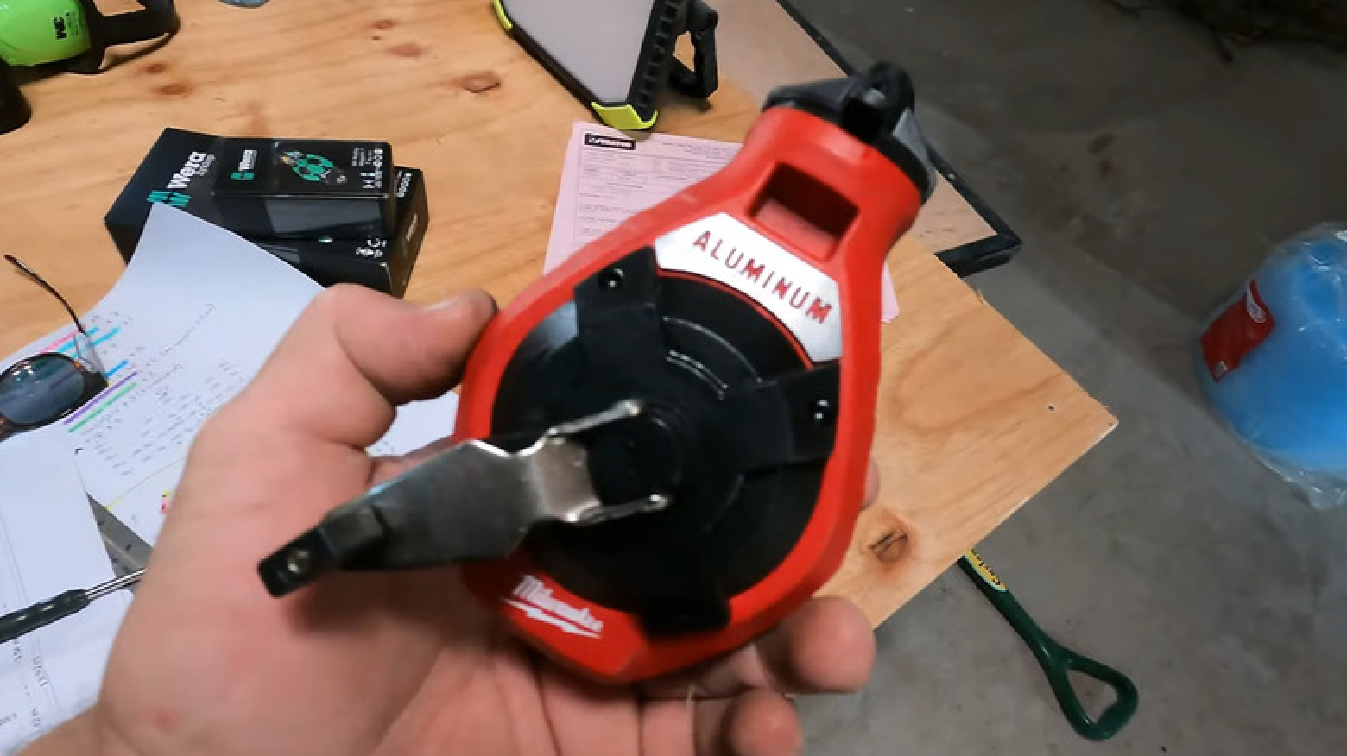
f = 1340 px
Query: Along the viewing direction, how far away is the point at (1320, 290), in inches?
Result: 47.7 inches.
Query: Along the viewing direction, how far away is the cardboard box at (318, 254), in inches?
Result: 30.3 inches.
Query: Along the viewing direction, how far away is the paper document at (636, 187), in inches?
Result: 34.3 inches.
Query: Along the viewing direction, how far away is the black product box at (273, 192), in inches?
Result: 30.1 inches.
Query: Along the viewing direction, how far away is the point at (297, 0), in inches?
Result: 36.9 inches.
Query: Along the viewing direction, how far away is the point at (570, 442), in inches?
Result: 19.9 inches.
